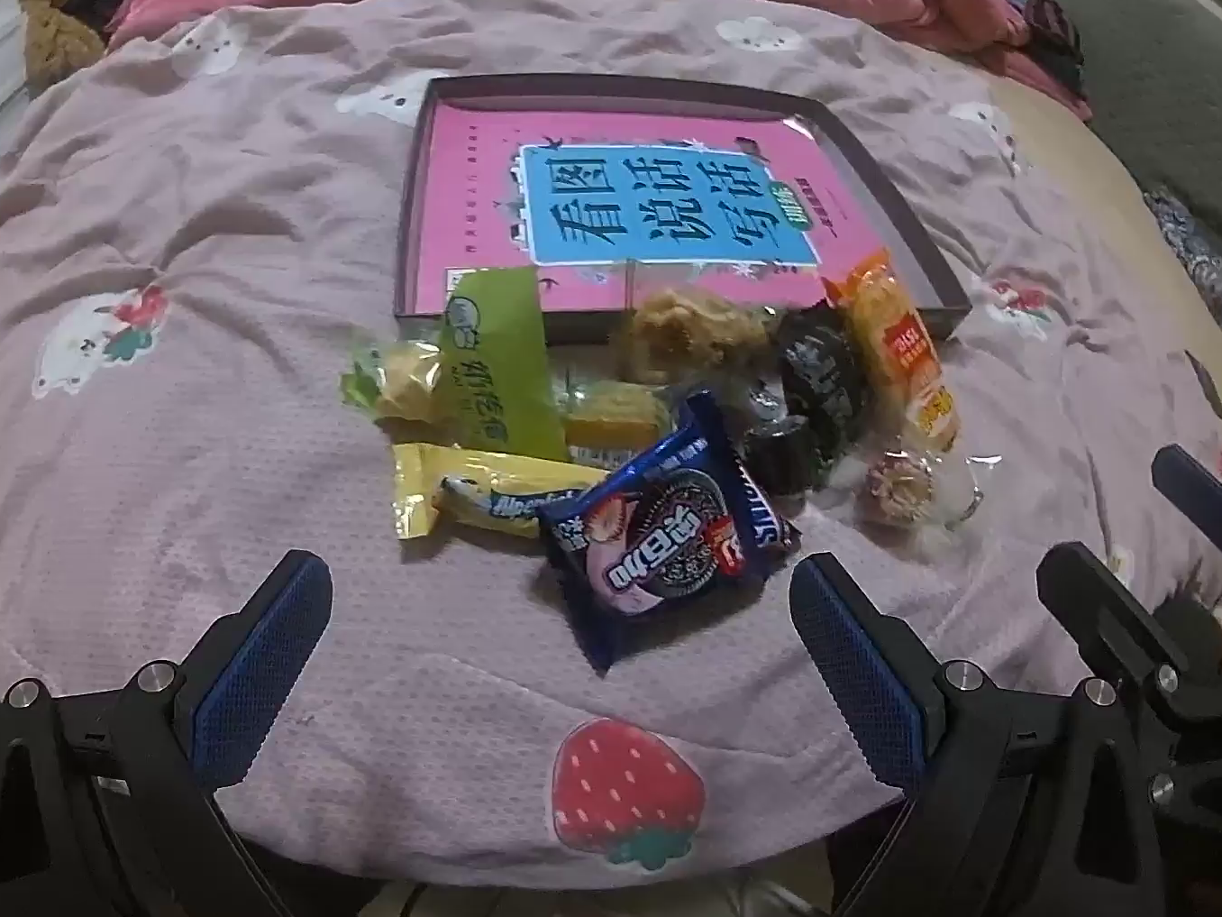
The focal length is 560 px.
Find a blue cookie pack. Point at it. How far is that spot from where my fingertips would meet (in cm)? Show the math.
Where the fingertips would meet: at (565, 542), depth ~ 13.1 cm
Blue cookie pack: at (679, 527), depth ~ 16.7 cm
Ahead = object depth - fingertip depth = 16.7 - 13.1 = 3.6 cm
Right of the fingertips ~ 3.5 cm
Down from the fingertips ~ 0.5 cm
Distance = sqrt(ahead**2 + right**2 + down**2) = sqrt(3.6**2 + 3.5**2 + 0.5**2) = 5.0 cm
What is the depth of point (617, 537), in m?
0.16
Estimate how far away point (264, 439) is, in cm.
19.9
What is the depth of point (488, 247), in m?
0.28
